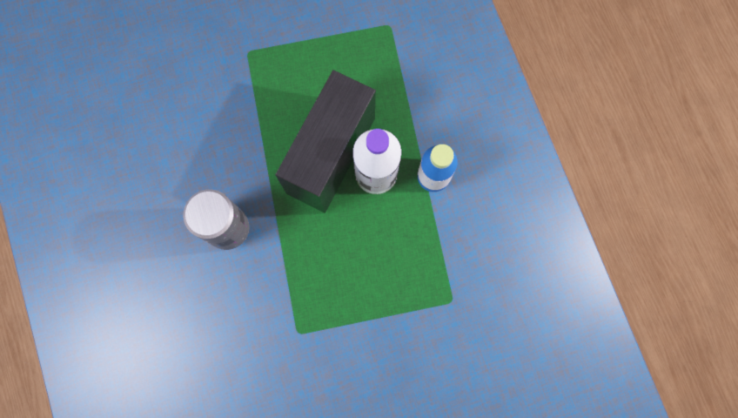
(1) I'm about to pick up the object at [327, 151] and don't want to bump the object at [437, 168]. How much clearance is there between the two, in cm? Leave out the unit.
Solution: 10
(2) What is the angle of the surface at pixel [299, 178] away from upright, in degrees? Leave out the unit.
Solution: 90
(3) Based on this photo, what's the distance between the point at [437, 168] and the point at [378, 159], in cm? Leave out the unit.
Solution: 9
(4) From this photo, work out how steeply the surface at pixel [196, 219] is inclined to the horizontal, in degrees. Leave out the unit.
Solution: 0
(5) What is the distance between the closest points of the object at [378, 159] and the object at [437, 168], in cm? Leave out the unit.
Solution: 3
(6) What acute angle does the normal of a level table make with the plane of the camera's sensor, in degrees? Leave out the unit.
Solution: 79
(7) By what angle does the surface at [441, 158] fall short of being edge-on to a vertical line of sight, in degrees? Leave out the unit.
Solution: 90
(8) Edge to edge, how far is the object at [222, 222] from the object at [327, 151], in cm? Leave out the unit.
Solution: 7
